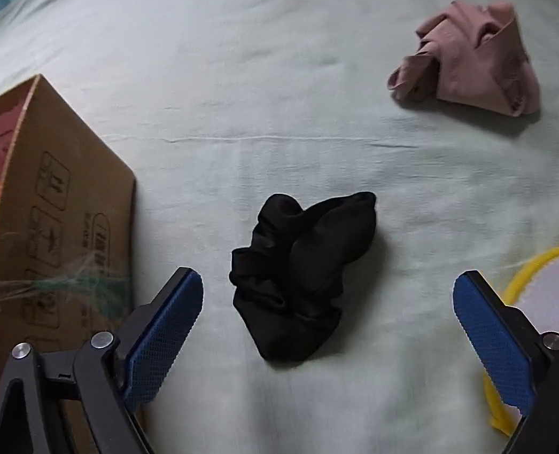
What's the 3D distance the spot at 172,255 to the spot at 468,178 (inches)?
~7.2in

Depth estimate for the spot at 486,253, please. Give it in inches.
Roughly 6.4in.

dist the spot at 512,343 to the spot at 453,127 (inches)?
About 6.4in apart.

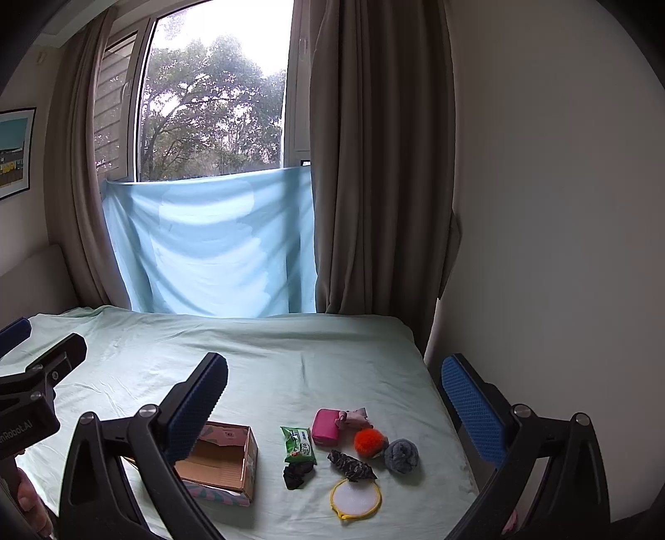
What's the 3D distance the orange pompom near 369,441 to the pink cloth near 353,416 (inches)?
~3.0in

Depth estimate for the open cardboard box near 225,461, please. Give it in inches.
Roughly 17.9in.

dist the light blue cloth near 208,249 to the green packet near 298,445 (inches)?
About 37.6in apart.

